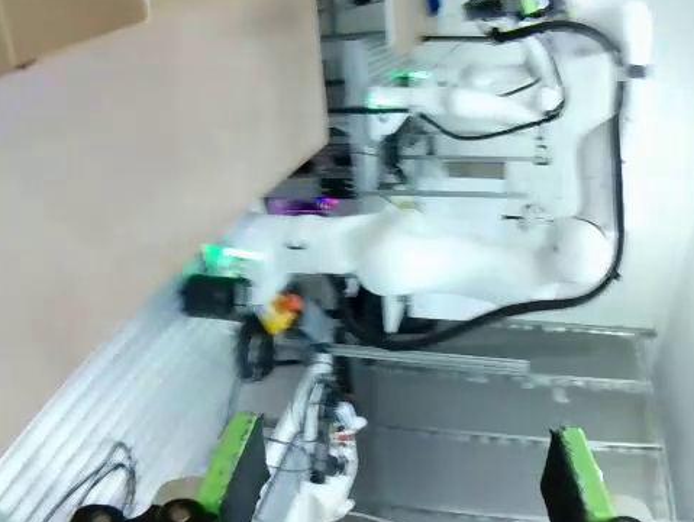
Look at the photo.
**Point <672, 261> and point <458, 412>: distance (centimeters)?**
188.2

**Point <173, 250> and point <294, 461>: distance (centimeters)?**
67.3

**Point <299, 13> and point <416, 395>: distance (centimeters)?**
292.1

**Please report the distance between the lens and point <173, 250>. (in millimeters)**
656

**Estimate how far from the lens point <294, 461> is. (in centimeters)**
112.8

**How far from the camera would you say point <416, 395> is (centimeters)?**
345.5

